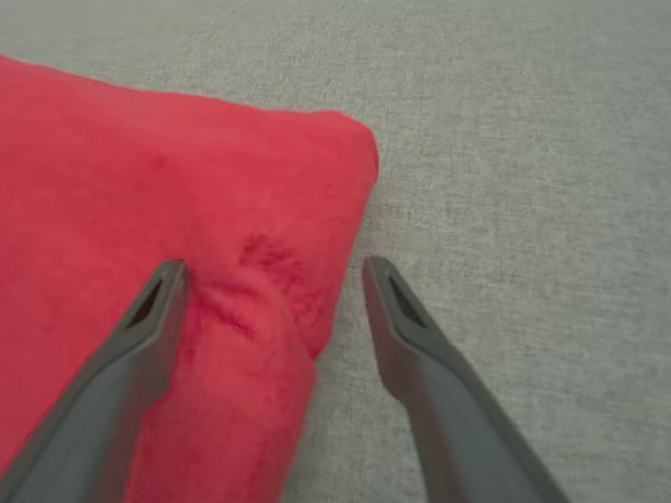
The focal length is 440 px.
**Question:** Between the point at (202, 259) and the point at (295, 4), what's the distance? (in inches) Leave out the unit.
**Answer:** 8.5

**Question:** Is the point at (542, 157) at a shallower depth than the point at (295, 4)? (Y/N)
**Answer:** Y

**Question:** I want to know how far the point at (10, 141) is from the point at (284, 318). (in inches) Leave out the unit.
**Answer:** 3.7

**Question:** In this picture, how far from the camera is the point at (10, 141)? (in inches) Leave out the unit.
**Answer:** 4.4

